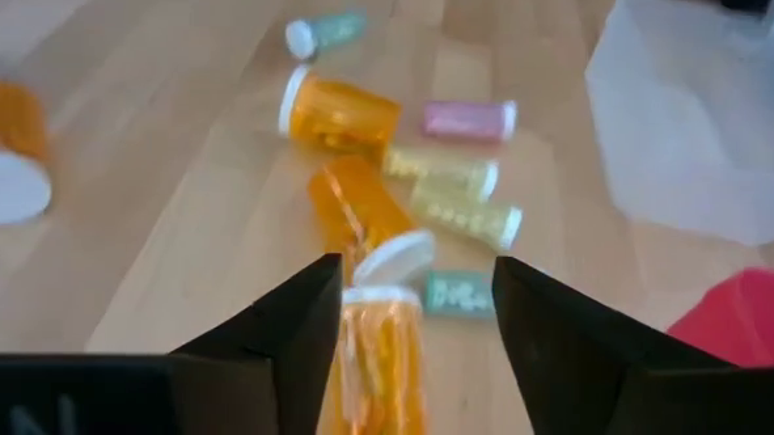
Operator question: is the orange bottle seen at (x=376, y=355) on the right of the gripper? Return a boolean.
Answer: False
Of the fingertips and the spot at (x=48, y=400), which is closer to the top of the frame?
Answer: The fingertips are nearer the top of the frame than the spot at (x=48, y=400).
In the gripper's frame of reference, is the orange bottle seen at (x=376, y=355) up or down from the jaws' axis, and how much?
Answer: The gripper should go 2.3 in down.
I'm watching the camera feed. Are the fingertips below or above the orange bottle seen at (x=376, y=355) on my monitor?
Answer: In the image, the fingertips are above the orange bottle seen at (x=376, y=355).
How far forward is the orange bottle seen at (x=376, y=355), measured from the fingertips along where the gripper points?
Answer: Close to 1.6 in.
